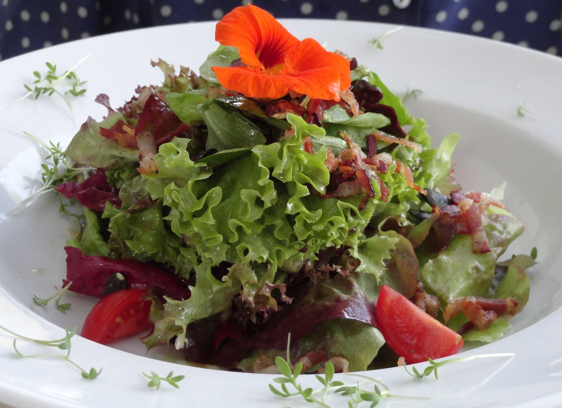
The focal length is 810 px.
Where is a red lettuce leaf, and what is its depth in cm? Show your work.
Position in the image: (291, 319)
Opposite edges: (190, 360), (363, 292)
Apparent size = sqrt((363 - 190)^2 + (360 - 292)^2) = 186 px
True size ≈ 7.3 cm
Distance from the camera = focal length * true size / apparent size = 810 * 7.3 / 186 = 31.8 cm
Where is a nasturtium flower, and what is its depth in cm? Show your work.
Position in the image: (276, 59)
Opposite edges: (215, 33), (348, 88)
Apparent size = sqrt((348 - 215)^2 + (88 - 33)^2) = 144 px
True size ≈ 5.5 cm
Distance from the camera = focal length * true size / apparent size = 810 * 5.5 / 144 = 30.9 cm
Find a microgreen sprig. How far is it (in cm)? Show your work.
Position in the image: (451, 361)
Opposite edges: (406, 372), (514, 354)
Apparent size = sqrt((514 - 406)^2 + (372 - 354)^2) = 109 px
True size ≈ 3.4 cm
Distance from the camera = focal length * true size / apparent size = 810 * 3.4 / 109 = 25.3 cm
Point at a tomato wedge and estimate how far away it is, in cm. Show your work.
Position in the image: (412, 329)
Opposite edges: (376, 303), (449, 354)
Apparent size = sqrt((449 - 376)^2 + (354 - 303)^2) = 89 px
True size ≈ 3.4 cm
Distance from the camera = focal length * true size / apparent size = 810 * 3.4 / 89 = 30.9 cm
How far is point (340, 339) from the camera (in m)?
0.309
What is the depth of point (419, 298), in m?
0.332
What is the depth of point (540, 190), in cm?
39.0
